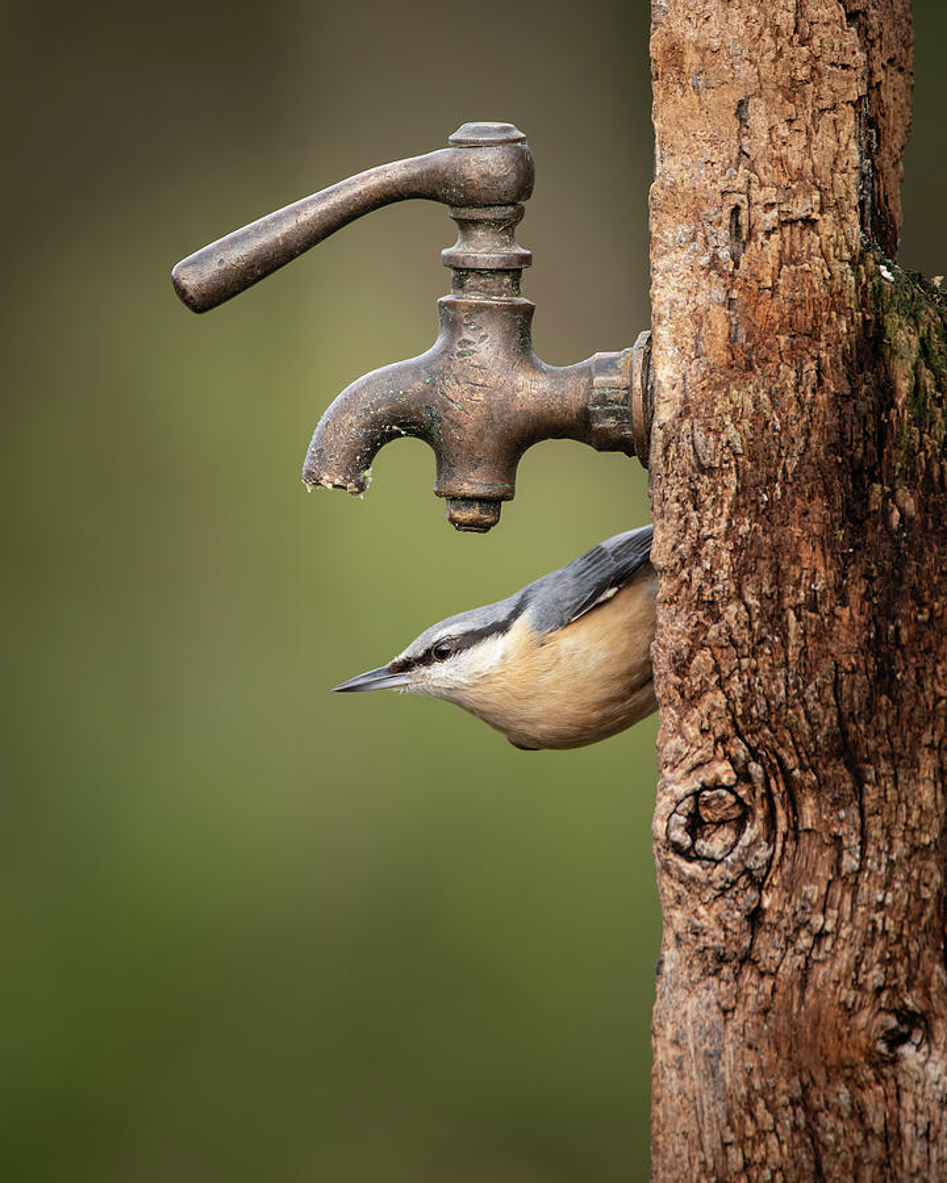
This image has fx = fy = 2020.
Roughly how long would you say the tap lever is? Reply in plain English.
At full length, the tap lever measures close to 8.2 cm.
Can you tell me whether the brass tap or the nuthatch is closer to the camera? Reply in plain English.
Out of the brass tap and the nuthatch, closest to the camera is the brass tap.
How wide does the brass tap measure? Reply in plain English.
To grasp the brass tap, the gripper must open about 9.4 cm.
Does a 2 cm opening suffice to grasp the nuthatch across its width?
no
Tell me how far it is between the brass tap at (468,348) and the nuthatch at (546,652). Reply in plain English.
The segment joining the brass tap at (468,348) and the nuthatch at (546,652) has a length of 12.0 cm.
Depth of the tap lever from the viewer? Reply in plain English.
The z-distance from the camera to the tap lever is 43.6 cm.
